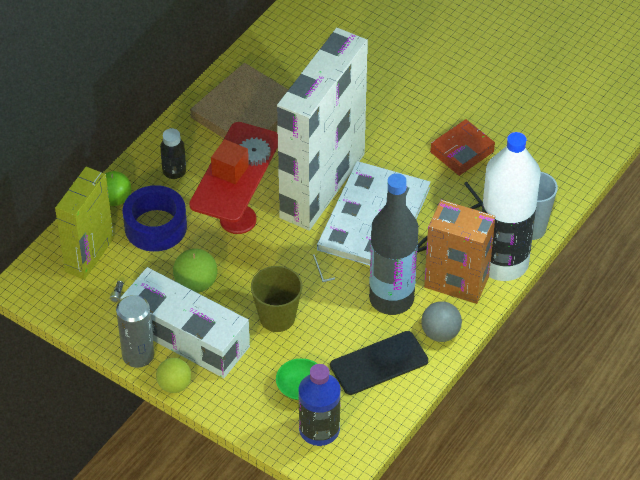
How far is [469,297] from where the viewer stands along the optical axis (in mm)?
3464

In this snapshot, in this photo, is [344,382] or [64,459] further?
[64,459]

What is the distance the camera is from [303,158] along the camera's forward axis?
11.248 ft

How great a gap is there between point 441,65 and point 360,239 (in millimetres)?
452

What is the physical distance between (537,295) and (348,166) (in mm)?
1108

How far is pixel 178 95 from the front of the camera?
154.04 inches

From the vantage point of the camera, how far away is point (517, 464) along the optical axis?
433.3 centimetres

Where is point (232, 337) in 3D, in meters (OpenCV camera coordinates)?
(-0.141, 0.157, 3.333)

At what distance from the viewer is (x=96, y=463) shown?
14.220 feet

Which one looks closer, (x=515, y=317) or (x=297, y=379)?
(x=297, y=379)

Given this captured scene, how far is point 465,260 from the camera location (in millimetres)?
3394

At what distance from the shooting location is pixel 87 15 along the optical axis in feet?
11.47

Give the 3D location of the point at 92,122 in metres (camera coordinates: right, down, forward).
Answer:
(-0.404, -0.209, 3.680)

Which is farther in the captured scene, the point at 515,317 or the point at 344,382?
the point at 515,317

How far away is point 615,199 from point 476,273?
1.45 meters

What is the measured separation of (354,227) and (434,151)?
0.23 m

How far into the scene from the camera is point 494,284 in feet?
11.47
